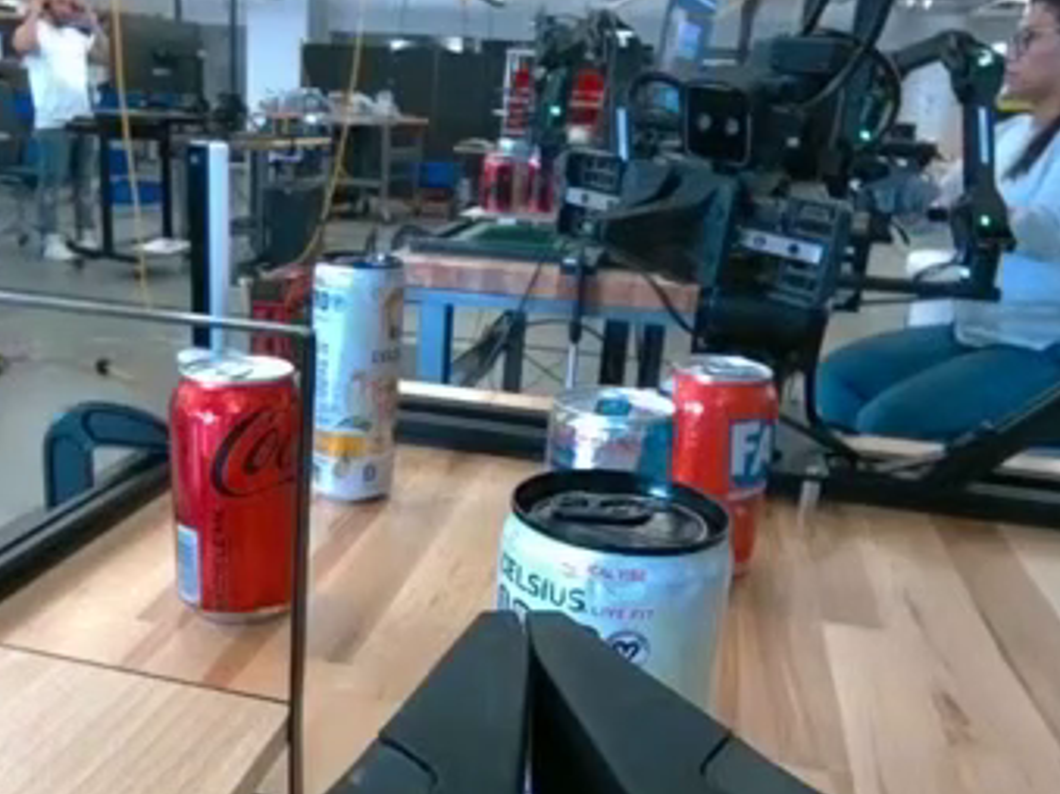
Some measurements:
Q: From the viewpoint of the camera, is the red Coca-Cola can at (x=236, y=432) to the right or left of the white can at (x=611, y=551)?
A: Left
Q: If the gripper picked up the red Coca-Cola can at (x=236, y=432), would it bring it closer to the camera or farther from the camera to place it at the white can at (x=611, y=551)?
A: Closer
Q: Can you confirm whether the red Coca-Cola can at (x=236, y=432) is narrower than 10 centimeters?
A: Yep
